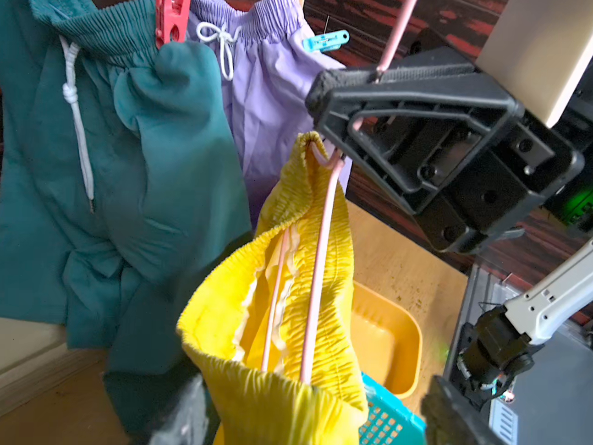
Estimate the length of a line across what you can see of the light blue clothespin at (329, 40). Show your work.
Physical span: about 5.4 cm
Edge pixels: (304, 46), (349, 37)
Span in pixels = sqrt((349 - 304)^2 + (46 - 37)^2) = 46 px
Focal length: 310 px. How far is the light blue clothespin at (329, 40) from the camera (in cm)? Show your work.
Depth = focal length * physical span / span in pixels = 310 * 5.4 / 46 = 36.4 cm
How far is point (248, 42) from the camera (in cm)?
37.2
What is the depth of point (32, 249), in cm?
43.2
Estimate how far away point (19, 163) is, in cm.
41.6
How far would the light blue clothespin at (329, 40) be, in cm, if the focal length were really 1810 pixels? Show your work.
Depth = focal length * physical span / span in pixels = 1810 * 5.4 / 46 = 212.5 cm
